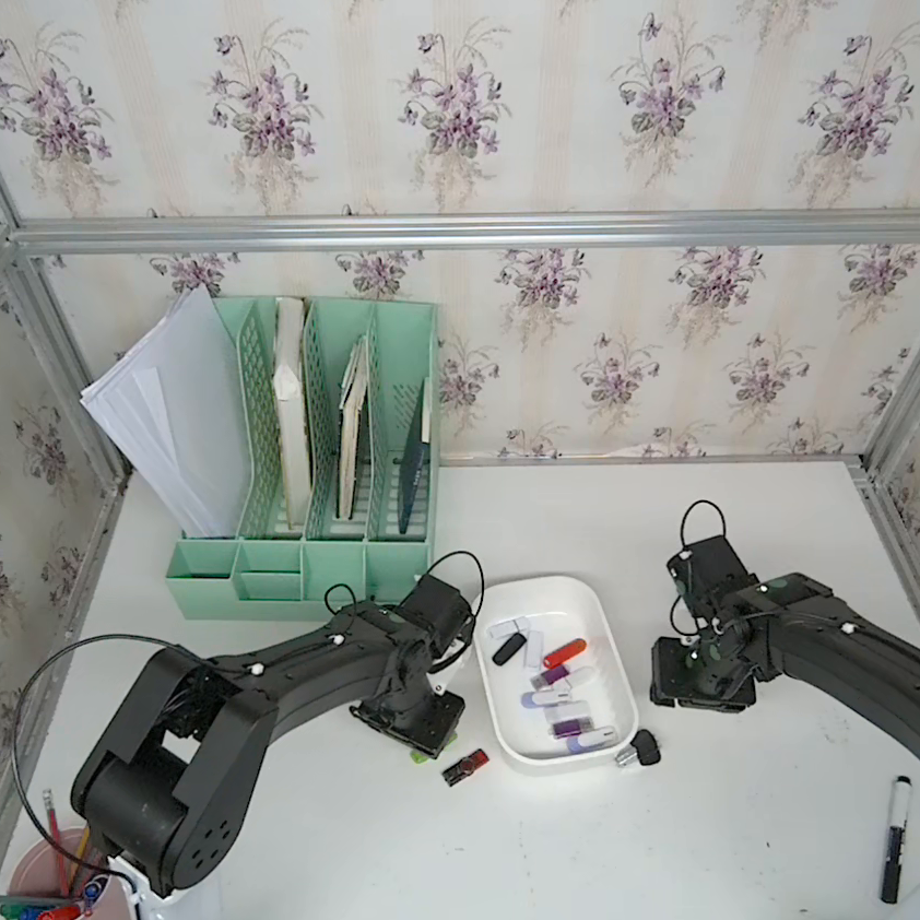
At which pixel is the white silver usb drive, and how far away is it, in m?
(316, 774), 0.913 m
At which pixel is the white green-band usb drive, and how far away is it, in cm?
(435, 834), 87.1 cm
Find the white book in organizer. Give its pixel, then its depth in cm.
(289, 382), 94.0 cm
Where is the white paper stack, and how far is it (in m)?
(175, 408), 0.967 m
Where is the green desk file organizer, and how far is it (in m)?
(337, 413), 1.004 m
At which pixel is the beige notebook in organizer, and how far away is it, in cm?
(361, 361), 106.7 cm
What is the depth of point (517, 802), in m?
0.908
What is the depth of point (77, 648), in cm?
48.0
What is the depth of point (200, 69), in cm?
85.3
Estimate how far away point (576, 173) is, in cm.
94.9
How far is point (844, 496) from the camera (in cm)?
122.2
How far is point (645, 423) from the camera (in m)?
1.233
